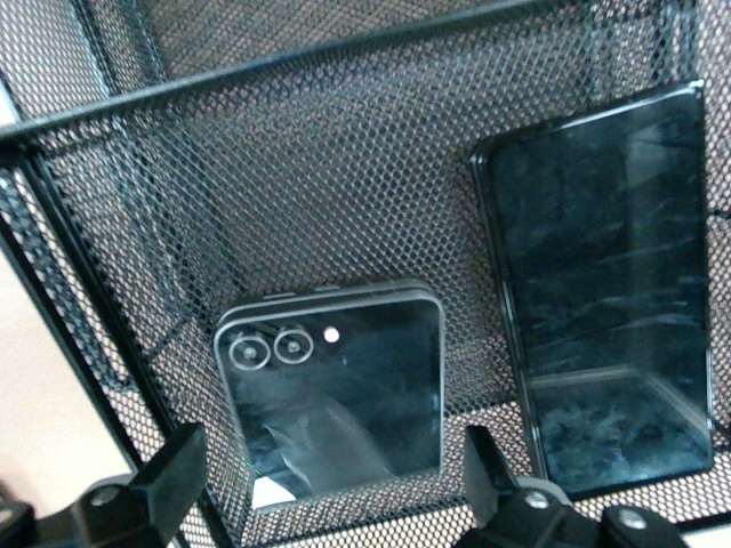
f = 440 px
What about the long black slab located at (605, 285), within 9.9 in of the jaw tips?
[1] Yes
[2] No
1
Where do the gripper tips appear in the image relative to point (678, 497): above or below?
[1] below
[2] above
2
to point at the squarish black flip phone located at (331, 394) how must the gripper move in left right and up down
0.1 in left; 0.7 in up
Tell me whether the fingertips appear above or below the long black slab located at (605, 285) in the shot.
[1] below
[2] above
1
